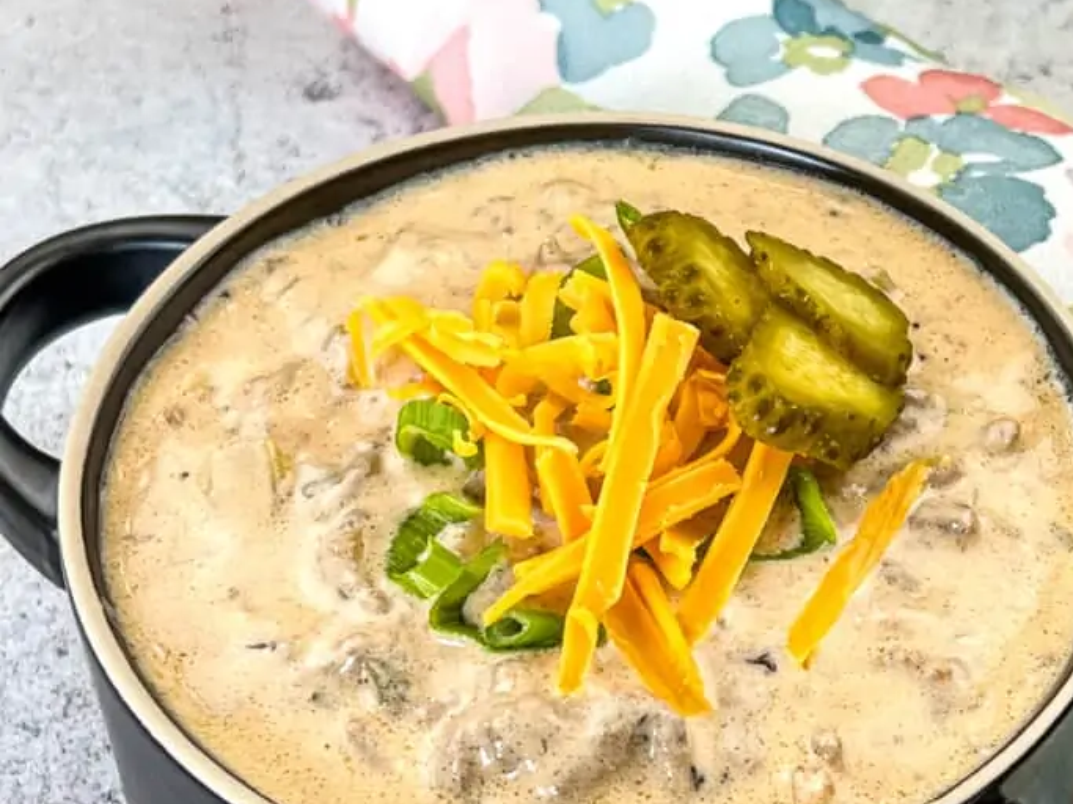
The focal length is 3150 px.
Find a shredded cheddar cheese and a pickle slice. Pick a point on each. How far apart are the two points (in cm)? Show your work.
Shredded cheddar cheese: at (607, 462), depth ≈ 37.9 cm
Pickle slice: at (806, 394), depth ≈ 38.7 cm
Difference across the image ≈ 2.6 cm
Depth difference = 38.7 - 37.9 = 0.8 cm
Straight-line distance = sqrt(difference across the image^2 + depth difference^2) = sqrt(2.6^2 + 0.8^2) = 2.7 cm
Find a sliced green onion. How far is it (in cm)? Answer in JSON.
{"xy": [424, 545], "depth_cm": 39.6}
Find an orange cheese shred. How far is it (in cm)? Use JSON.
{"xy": [622, 490], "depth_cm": 37.7}
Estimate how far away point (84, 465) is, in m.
0.39
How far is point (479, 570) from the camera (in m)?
0.39
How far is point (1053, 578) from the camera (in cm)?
39.7
